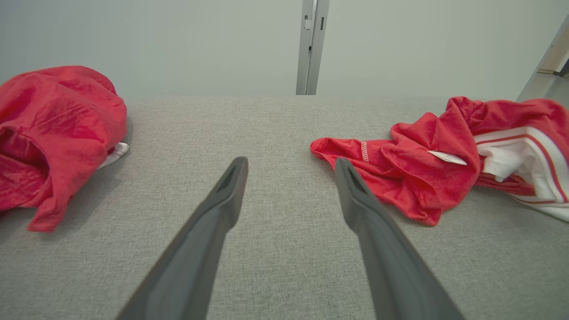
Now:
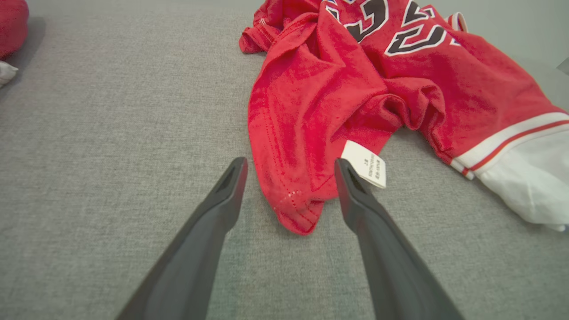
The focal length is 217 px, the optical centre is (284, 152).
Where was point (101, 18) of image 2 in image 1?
[167, 111]
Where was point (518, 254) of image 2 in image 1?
[464, 223]
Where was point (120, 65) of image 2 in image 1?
[192, 139]
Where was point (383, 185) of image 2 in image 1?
hidden
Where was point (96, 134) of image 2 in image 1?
[191, 179]
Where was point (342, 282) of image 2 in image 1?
[350, 244]
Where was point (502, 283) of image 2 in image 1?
[454, 240]
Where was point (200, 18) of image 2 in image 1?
[232, 105]
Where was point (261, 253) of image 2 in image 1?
[300, 231]
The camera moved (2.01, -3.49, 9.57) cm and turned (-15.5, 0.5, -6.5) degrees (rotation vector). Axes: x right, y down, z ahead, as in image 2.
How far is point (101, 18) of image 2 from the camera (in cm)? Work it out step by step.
Match in image 1: (167, 111)
Lens distortion: too large to triangulate
Estimated depth ≈ 23.5 cm
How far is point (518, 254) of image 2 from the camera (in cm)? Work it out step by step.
Match in image 1: (464, 223)
Lens distortion: too large to triangulate
Estimated depth ≈ 13.4 cm
